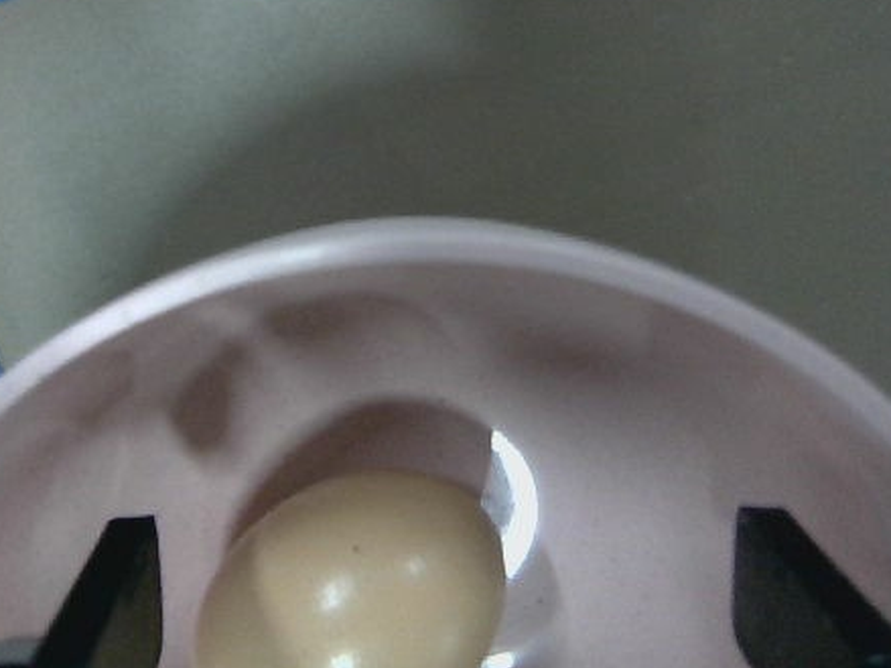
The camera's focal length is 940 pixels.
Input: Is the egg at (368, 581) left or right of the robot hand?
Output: left
